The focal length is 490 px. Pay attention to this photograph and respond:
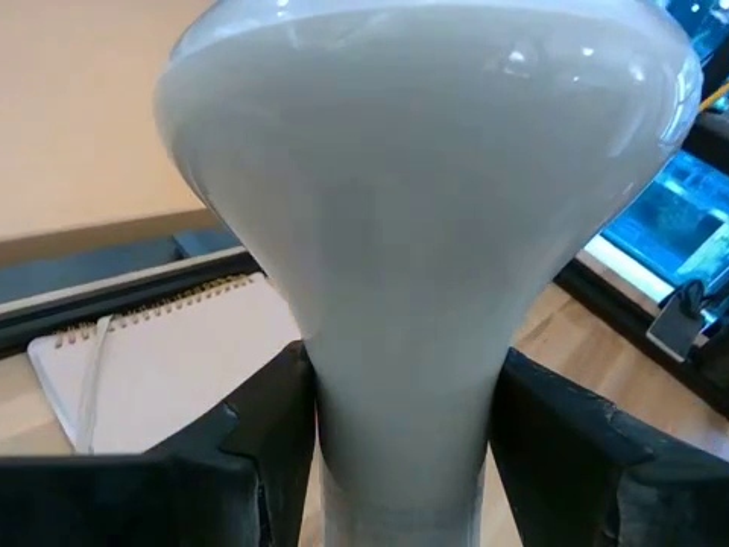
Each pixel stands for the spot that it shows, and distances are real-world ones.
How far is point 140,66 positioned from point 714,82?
923 mm

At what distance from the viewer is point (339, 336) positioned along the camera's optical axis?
3.27 inches

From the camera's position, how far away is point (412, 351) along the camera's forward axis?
8.1cm

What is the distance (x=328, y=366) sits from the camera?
0.088 m

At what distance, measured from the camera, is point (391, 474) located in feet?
0.298

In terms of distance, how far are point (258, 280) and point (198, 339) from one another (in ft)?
0.274

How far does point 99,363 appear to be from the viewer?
296mm

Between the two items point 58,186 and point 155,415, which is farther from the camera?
point 58,186

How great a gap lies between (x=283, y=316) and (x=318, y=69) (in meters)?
0.337

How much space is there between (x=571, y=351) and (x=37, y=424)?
50.7cm

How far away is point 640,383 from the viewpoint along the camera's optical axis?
55.9 centimetres

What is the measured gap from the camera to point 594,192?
0.232ft

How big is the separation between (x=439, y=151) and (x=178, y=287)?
0.335 m

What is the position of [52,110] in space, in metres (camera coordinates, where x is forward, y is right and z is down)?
(0.463, -0.305, -0.159)

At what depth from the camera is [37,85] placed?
1.590 feet

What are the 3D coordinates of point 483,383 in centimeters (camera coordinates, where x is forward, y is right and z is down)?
(8.8, 2.1, 2.0)

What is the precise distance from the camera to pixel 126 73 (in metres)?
0.584

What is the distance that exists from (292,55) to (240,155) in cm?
1.6

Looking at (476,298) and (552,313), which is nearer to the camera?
(476,298)

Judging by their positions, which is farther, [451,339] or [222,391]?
[222,391]

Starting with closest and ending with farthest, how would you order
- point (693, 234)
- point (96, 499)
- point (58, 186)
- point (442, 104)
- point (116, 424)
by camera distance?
point (96, 499)
point (442, 104)
point (116, 424)
point (58, 186)
point (693, 234)

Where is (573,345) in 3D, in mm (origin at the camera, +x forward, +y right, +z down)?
(566, 236, 82)

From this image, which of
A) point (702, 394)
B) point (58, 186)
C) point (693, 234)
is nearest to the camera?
point (58, 186)
